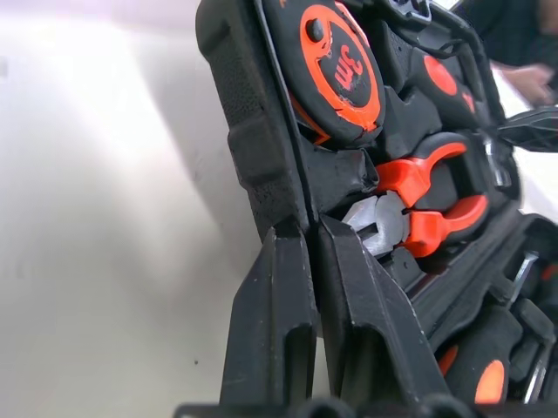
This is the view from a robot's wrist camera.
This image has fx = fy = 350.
> How far is the surface at (353, 339) from me, looking through this camera? I need it in cm. Roughly is fine.
6cm.
> Find the distance between the surface at (25, 99) and the camera. I need it in cm. Roughly is fine.
12cm.
> I'd like the distance from the camera to the surface at (382, 106). I need it in cm. Roughly is fine.
12cm.
